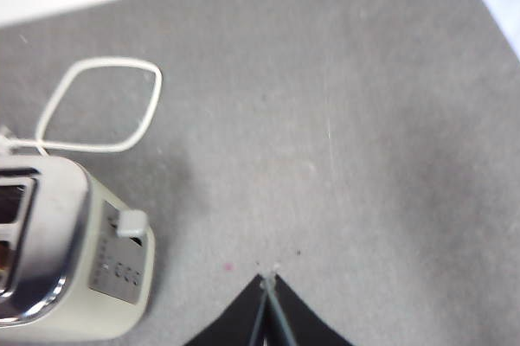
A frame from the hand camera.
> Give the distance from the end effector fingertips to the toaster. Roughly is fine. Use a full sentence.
Measured at the fingertips, my distance to the toaster is 25 cm.
